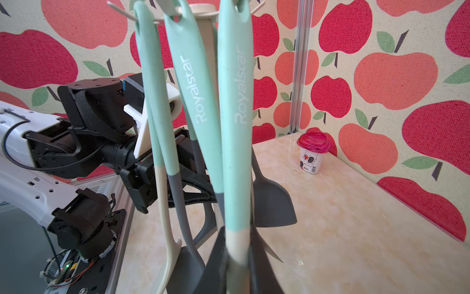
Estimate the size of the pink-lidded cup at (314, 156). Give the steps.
True size ≈ 12.5 cm
Opposite edges: (311, 132), (317, 172)
Size in the image = √((317 − 311)² + (172 − 132)²) = 40 px
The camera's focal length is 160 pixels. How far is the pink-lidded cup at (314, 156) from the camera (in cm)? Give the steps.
Distance from the camera = focal length × true size / size in the image = 160 × 12.5 / 40 = 50.0 cm
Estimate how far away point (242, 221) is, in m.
0.068
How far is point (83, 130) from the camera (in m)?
0.209
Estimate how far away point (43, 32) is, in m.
0.434
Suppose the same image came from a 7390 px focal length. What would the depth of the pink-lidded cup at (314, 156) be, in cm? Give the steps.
Distance from the camera = focal length × true size / size in the image = 7390 × 12.5 / 40 = 2309.4 cm
